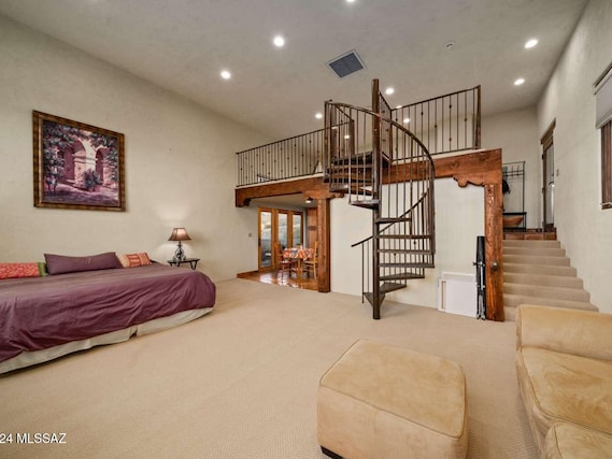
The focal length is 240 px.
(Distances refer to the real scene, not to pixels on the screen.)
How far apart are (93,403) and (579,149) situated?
20.4 ft

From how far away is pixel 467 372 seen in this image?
6.75ft

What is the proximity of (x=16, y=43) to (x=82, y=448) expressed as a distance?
17.9 ft

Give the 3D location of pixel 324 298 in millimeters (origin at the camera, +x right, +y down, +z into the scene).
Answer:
(371, 1297, 4471)

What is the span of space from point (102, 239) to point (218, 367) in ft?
12.1

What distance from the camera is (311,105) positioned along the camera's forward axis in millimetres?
5866

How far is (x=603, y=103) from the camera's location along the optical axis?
260 centimetres

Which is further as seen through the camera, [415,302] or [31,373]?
[415,302]

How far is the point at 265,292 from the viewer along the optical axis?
4.92 metres

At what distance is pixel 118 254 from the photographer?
4.57m

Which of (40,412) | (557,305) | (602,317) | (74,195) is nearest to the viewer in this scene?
(602,317)

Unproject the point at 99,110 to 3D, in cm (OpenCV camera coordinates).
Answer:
(-368, -214, 447)

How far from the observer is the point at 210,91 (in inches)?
210

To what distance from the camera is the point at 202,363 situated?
7.76 ft

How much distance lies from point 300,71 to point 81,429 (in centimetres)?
546

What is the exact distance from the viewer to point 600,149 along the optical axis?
2.72 meters

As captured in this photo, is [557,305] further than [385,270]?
No

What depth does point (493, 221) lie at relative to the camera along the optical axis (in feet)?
10.8

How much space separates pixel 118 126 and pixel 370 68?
192 inches

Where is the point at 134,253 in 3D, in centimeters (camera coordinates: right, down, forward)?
(-324, 45, 473)

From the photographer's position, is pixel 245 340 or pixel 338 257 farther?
pixel 338 257

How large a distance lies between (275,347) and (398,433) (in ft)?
5.87

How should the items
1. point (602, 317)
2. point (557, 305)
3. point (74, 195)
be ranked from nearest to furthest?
point (602, 317)
point (557, 305)
point (74, 195)
